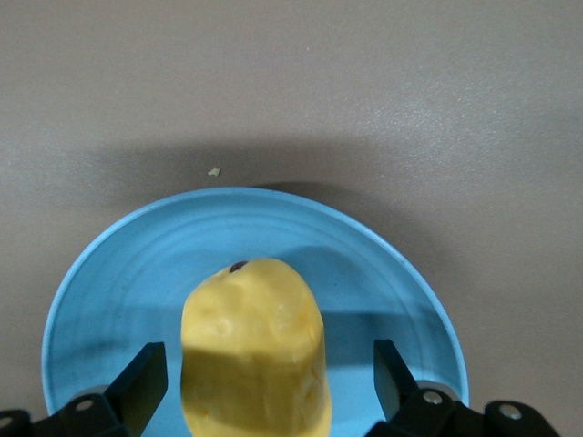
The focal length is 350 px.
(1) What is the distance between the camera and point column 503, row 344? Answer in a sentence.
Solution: I'd say 16.6 centimetres.
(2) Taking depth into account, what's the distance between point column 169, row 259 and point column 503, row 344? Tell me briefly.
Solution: 16.5 centimetres
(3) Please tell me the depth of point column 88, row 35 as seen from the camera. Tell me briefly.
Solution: Close to 16.3 centimetres.
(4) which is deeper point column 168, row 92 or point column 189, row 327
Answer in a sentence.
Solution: Point column 168, row 92 lies farther out.
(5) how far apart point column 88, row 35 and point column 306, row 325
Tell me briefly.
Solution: About 16.4 centimetres.
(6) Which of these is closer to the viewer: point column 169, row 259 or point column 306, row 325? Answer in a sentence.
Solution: Point column 306, row 325 is nearer the lens.
